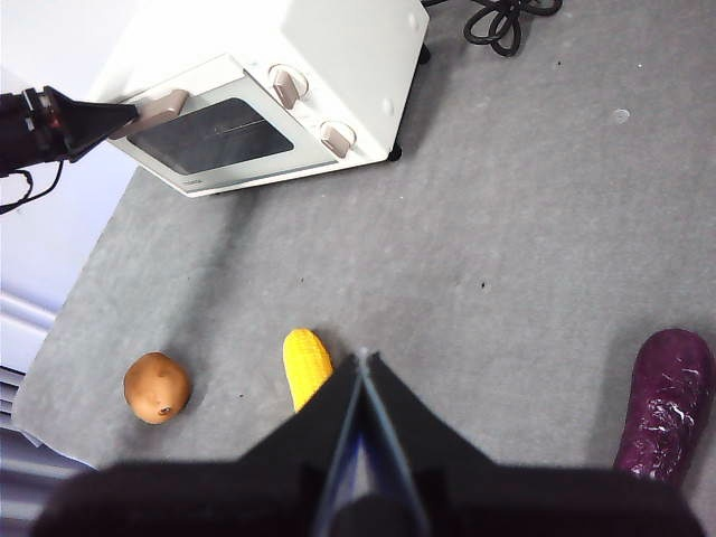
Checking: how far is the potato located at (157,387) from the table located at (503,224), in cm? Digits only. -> 39.1
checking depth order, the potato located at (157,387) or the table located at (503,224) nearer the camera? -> table
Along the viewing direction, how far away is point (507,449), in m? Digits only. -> 0.354
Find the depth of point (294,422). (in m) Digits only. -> 0.091
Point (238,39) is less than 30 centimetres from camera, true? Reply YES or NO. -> NO
